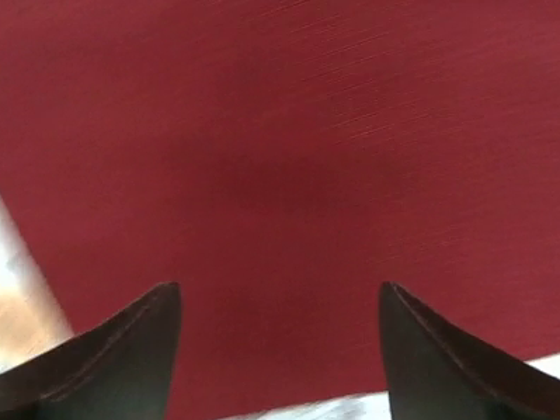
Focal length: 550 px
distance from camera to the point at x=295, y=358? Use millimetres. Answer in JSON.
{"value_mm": 240}
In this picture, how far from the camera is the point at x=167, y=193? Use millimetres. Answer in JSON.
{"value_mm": 219}
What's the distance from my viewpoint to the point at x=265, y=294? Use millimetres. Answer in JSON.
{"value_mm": 230}
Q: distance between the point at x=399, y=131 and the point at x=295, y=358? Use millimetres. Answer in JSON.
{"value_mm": 107}
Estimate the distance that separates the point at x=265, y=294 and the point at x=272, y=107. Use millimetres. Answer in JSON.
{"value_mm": 77}
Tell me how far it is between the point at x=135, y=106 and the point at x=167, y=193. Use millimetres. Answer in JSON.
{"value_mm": 36}
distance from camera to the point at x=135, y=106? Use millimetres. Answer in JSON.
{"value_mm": 209}
